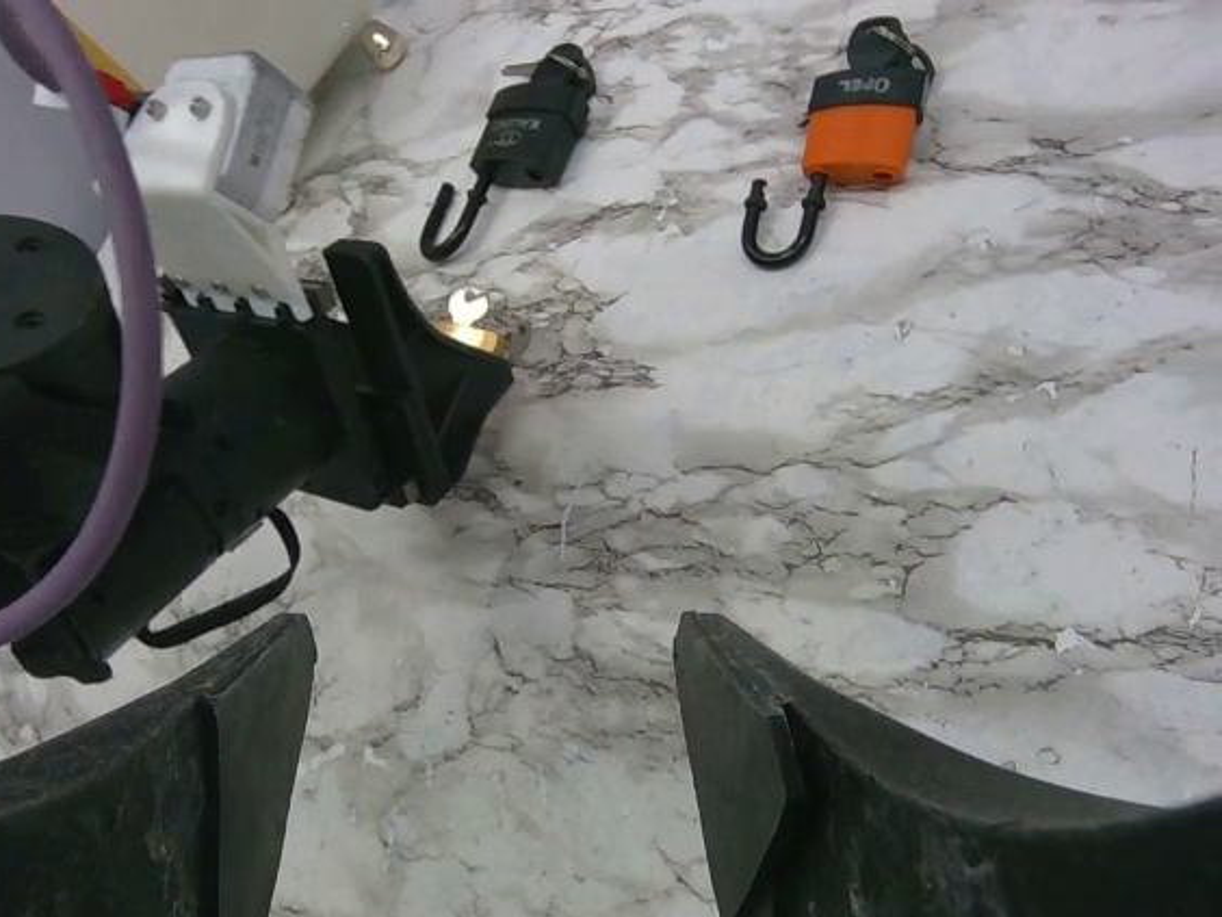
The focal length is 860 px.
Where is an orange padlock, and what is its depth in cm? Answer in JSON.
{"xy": [863, 107], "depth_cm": 35.1}
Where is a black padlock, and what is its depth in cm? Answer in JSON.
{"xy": [536, 128], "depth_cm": 44.8}
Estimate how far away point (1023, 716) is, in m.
0.27
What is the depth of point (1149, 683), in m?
0.25
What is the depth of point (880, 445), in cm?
32.2
